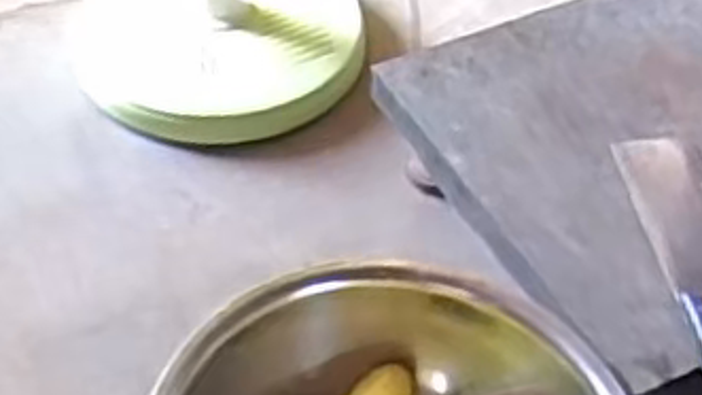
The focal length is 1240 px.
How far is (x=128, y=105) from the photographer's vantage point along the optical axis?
128.5 centimetres

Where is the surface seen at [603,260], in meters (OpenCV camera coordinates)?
(0.207, 0.051, 1.062)

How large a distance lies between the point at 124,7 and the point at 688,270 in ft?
2.222

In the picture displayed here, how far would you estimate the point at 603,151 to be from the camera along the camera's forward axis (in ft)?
3.775

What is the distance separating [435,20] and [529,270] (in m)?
0.552

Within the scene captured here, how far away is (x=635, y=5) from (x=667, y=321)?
43.2 cm

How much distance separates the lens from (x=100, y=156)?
1249mm

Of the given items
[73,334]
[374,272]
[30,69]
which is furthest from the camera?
[30,69]

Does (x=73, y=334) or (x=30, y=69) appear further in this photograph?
(x=30, y=69)

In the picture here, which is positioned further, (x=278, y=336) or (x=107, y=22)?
(x=107, y=22)

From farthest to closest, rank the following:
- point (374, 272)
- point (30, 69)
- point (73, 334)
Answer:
point (30, 69), point (73, 334), point (374, 272)

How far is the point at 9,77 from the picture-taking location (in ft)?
4.354

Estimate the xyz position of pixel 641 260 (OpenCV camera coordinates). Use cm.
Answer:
(23.8, 5.0, 106.2)

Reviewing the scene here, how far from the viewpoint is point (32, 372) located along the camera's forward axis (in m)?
1.089

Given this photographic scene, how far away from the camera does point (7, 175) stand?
1.235 m

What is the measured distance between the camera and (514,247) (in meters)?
1.076

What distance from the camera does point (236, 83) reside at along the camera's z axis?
128.3cm

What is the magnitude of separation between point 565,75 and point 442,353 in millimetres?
317

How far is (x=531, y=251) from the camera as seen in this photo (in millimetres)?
1069

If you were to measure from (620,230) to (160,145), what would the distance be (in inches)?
18.38

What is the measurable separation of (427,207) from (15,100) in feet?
1.490

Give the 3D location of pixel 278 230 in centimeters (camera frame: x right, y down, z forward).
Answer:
(-7.0, 3.2, 120.5)
